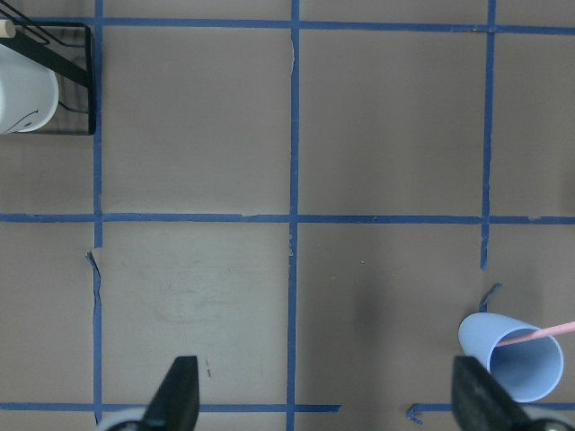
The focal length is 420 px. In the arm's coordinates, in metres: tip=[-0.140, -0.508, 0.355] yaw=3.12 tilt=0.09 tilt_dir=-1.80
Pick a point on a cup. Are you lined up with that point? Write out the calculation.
Cup: pixel (514, 358)
Spot straight below the gripper: (295, 257)
Offset right in the picture ≈ 0.253 m
Offset up in the picture ≈ -0.117 m
Picture right, in the arm's axes = (cos(yaw), sin(yaw)) = (cos(3.12), sin(3.12)) = (-1.000, 0.022)
Picture up, in the arm's axes = (-sin(yaw), cos(yaw)) = (-0.022, -1.000)
Move = offset right · picture right + offset up · picture up = 0.253 · (-1.000, 0.022) + (-0.117) · (-0.022, -1.000) = (-0.250, 0.123) m
New position = tip + move = (-0.140, -0.508) + (-0.250, 0.123) = (-0.390, -0.385) m
Length of the move = √((-0.250)² + 0.123²) = 0.279 m
Lined up (within 0.02 m)? 0.279 ≥ 0.02, so no
